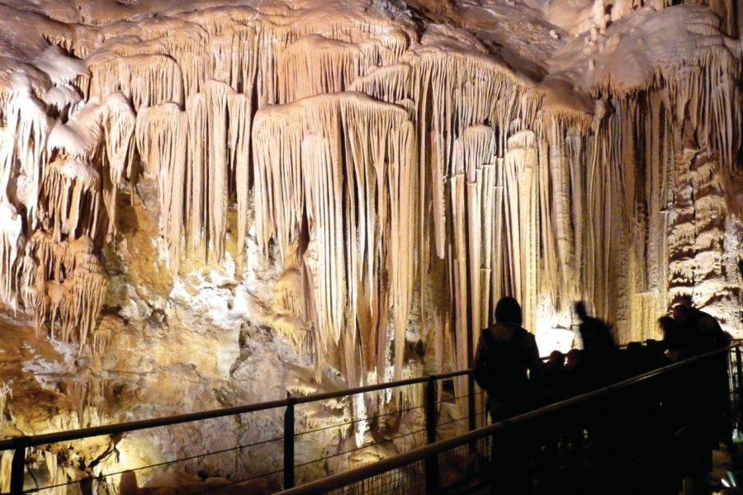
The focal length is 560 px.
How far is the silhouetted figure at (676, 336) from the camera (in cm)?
397.9
